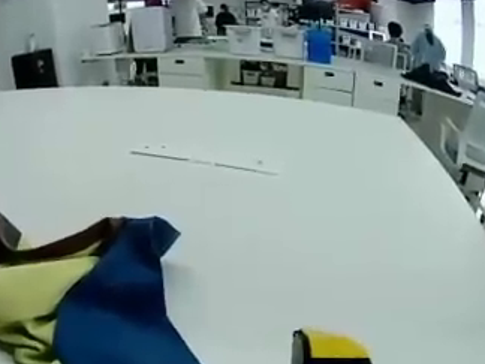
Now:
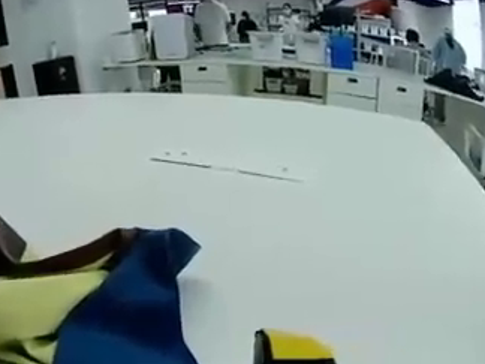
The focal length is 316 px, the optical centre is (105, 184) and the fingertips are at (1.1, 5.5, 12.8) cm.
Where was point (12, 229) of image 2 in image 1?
[7, 221]
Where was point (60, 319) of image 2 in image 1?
[57, 301]
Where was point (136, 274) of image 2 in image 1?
[124, 259]
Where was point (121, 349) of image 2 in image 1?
[113, 327]
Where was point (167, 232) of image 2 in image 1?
[150, 221]
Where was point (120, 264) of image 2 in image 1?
[108, 250]
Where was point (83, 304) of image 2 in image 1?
[76, 287]
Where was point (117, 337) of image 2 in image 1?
[110, 316]
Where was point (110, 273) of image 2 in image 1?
[100, 258]
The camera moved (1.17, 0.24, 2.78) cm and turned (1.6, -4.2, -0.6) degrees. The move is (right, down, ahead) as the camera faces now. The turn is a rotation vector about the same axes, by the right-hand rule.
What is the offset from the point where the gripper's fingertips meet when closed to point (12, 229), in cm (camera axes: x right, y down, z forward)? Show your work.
Match in image 1: (7, 221)
Lens distortion: small
With the camera's turn undone = (7, 221) rotated by (-1.6, 4.2, 0.6) degrees = (31, 228)
Disparity in x = 31 - 12 = 19 px
Pixels from centre = 31 - 105 = -74 px
Depth = (focal length * move right - pixels from centre * move ahead) / disparity = (316 * 1.17 - (-74) * 2.78) / 19 = (369.72 - (-205.72)) / 19 = 575.44 / 19 = 30.3 cm
Right of the camera: about -9.3 cm
Down from the camera: about 4.6 cm
From the fingertips = (right, down, depth) - fingertips = (-9.3, 4.6, 30.3) - (1.1, 5.5, 12.8) = (-10.4, -0.9, 17.5) cm
If I closed now, would that point be between the fingertips? no
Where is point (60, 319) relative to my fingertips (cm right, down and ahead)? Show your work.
Match in image 1: (57, 301)
Lens distortion: large, but it mostly cancels out here
With the camera's turn undone = (57, 301) rotated by (-1.6, 4.2, 0.6) degrees = (79, 310)
Disparity in x = 79 - 60 = 19 px
Pixels from centre = 79 - 105 = -26 px
Depth = (focal length * move right - pixels from centre * move ahead) / disparity = (316 * 1.17 - (-26) * 2.78) / 19 = (369.72 - (-72.28)) / 19 = 442 / 19 = 23.3 cm
Right of the camera: about -3.6 cm
Down from the camera: about 10.8 cm
From the fingertips = (right, down, depth) - fingertips = (-3.6, 10.8, 23.3) - (1.1, 5.5, 12.8) = (-4.7, 5.3, 10.5) cm
If I closed now, would that point be between the fingertips? no
